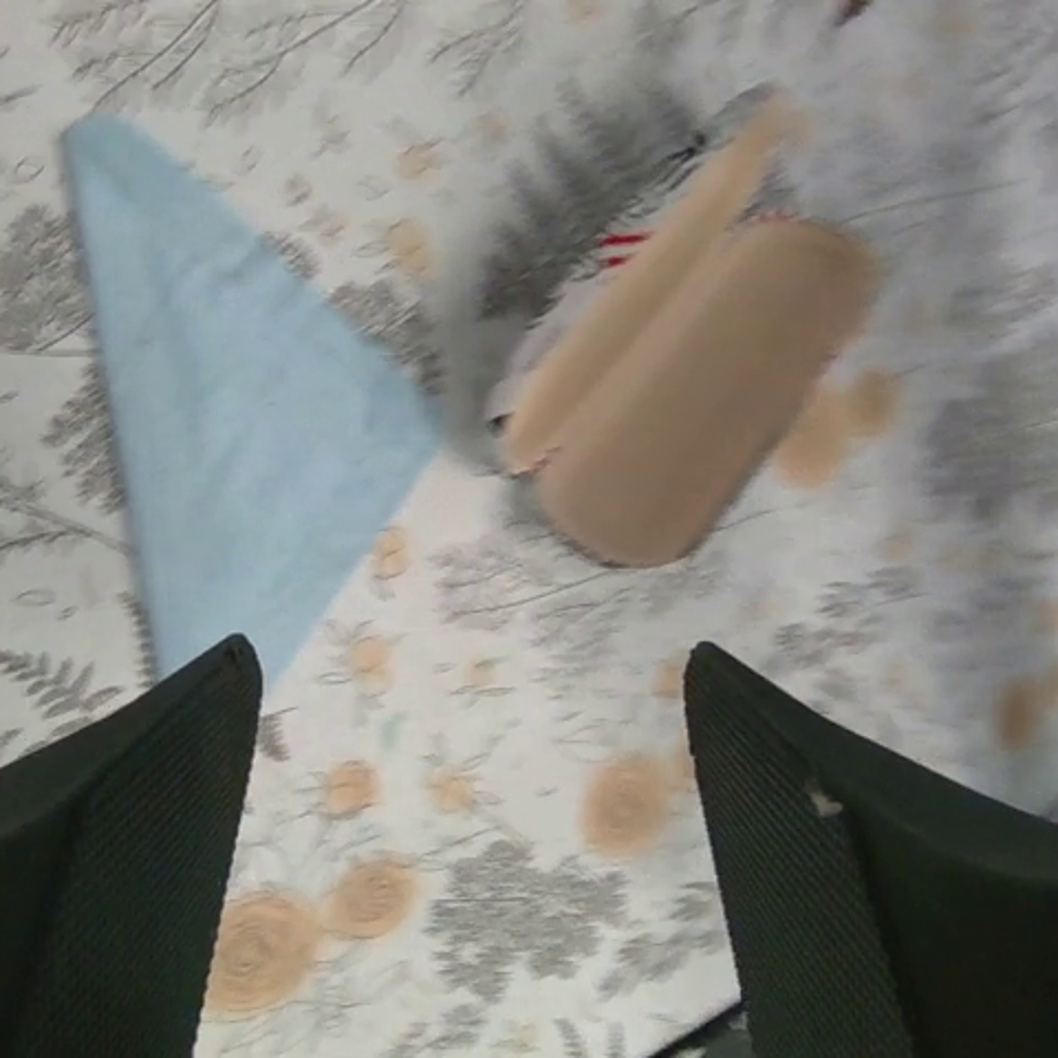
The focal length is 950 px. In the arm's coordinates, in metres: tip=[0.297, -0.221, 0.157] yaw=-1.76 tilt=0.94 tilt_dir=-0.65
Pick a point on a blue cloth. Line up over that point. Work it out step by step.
Blue cloth: at (221, 397)
Going straight down, the gripper lands at: (214, 575)
Error right in the image ≈ 0.002 m
Error up in the image ≈ 0.051 m
Image right, in the arm's axes = (cos(yaw), sin(yaw)) = (cos(-1.76), sin(-1.76)) = (-0.188, -0.982)
Image up, in the arm's axes = (-sin(yaw), cos(yaw)) = (0.982, -0.188)
Move = error right × image right + error up × image up = 0.002 × (-0.188, -0.982) + 0.051 × (0.982, -0.188) = (0.050, -0.012) m
Goal = tip + move = (0.297, -0.221) + (0.050, -0.012) = (0.347, -0.233) m
Distance to move = √(0.050² + (-0.012)²) = 0.051 m
Lined up already (within 0.02 m)? 0.051 ≥ 0.02, so no
